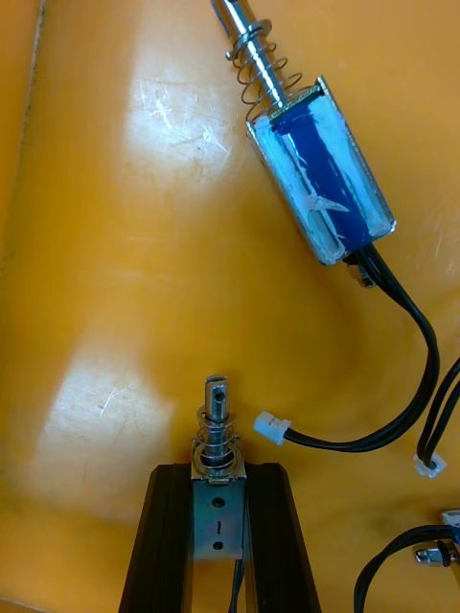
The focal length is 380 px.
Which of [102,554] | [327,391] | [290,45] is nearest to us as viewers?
[290,45]

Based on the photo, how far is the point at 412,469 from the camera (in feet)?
0.340

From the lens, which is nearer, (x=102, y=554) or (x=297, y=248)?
(x=297, y=248)

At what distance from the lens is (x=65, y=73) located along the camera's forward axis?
0.259 ft

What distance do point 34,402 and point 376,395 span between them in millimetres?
93

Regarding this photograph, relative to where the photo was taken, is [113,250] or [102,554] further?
[102,554]

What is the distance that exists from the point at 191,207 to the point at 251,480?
67 mm

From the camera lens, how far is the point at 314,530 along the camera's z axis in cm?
11.3

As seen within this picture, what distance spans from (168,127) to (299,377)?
0.067 meters

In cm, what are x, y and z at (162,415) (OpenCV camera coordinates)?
(-1.6, 3.2, 10.3)

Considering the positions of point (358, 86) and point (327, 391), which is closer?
point (358, 86)

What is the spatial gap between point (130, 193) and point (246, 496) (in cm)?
7.6

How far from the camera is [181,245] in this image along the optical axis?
0.088 metres

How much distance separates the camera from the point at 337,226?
6.9cm

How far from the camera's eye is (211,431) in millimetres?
93

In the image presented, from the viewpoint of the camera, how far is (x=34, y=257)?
9.2 centimetres

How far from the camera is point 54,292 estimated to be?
0.094m

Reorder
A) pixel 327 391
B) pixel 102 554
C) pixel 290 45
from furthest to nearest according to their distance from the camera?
pixel 102 554 > pixel 327 391 > pixel 290 45

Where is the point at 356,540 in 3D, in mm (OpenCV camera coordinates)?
(41, 74, 113)

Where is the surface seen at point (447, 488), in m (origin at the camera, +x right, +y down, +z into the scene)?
(0.064, 0.054, 0.105)

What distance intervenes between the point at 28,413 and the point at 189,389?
0.048m

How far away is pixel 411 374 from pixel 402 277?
2.6 cm

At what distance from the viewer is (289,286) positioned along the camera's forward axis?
0.089 m
